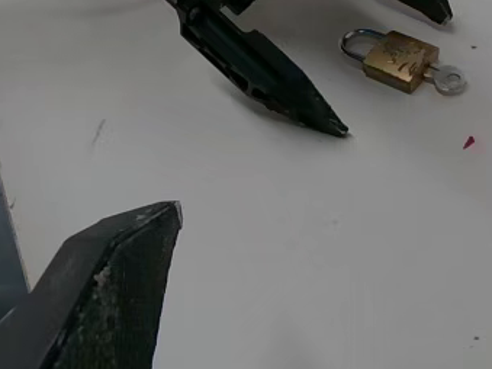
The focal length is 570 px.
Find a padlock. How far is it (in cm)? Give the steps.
Pixel: (399, 60)
Edge pixels: (343, 40), (464, 86)
Size in the image = sqrt((464 - 343)^2 + (86 - 40)^2) = 129 px
Actual size: about 5.8 cm
Distance from the camera = focal length * actual size / size in the image = 570 * 5.8 / 129 = 25.6 cm
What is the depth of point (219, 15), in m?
0.22
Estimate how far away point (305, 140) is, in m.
0.23
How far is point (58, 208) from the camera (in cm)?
21.9
